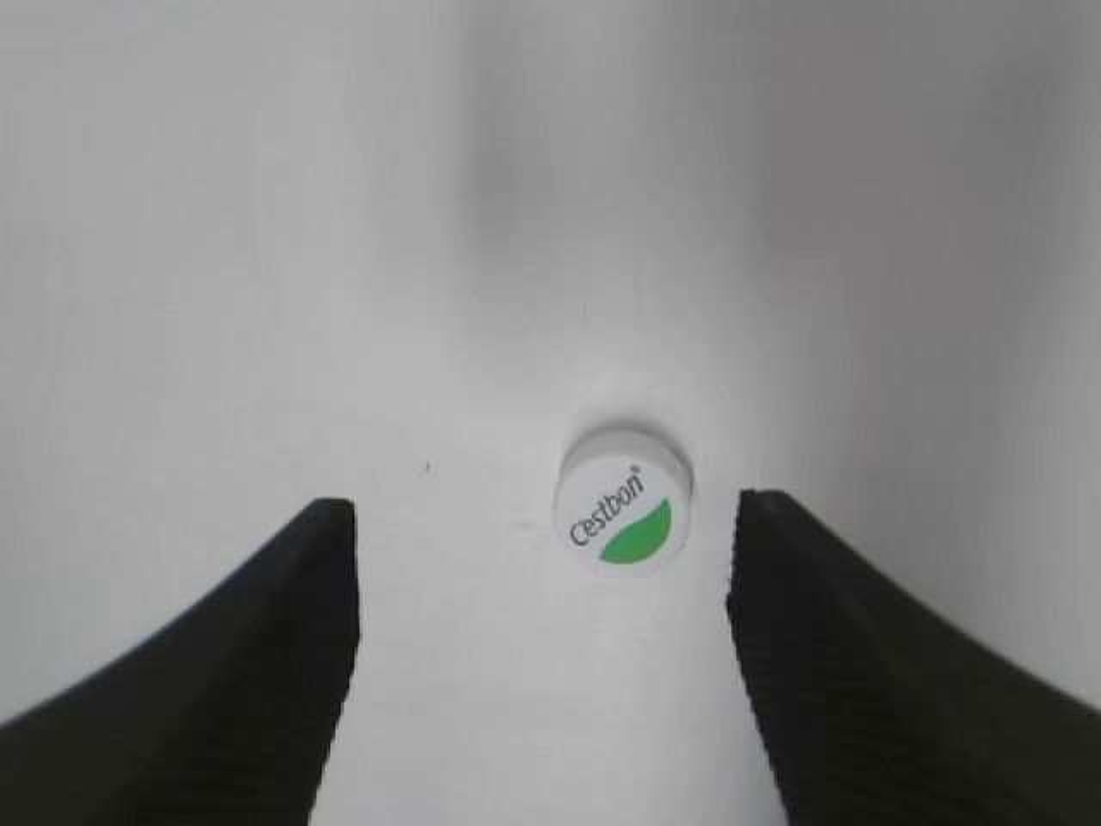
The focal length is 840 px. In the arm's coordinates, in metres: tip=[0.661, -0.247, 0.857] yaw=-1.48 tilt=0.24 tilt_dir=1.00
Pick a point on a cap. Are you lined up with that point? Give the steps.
Cap: pixel (623, 499)
Going straight down, the gripper lands at: (604, 401)
Gap right in the picture ~ 0.006 m
Gap up in the picture ~ -0.019 m
Picture right, in the arm's axes = (cos(yaw), sin(yaw)) = (cos(-1.48), sin(-1.48)) = (0.091, -0.996)
Picture up, in the arm's axes = (-sin(yaw), cos(yaw)) = (0.996, 0.091)
Move = gap right * picture right + gap up * picture up = 0.006 * (0.091, -0.996) + (-0.019) * (0.996, 0.091) = (-0.018, -0.008) m
Goal = tip + move = (0.661, -0.247) + (-0.018, -0.008) = (0.643, -0.255) m
Length of the move = sqrt((-0.018)**2 + (-0.008)**2) = 0.01970 m
Lined up (within 0.02 m)? 0.01970 < 0.02, so yes
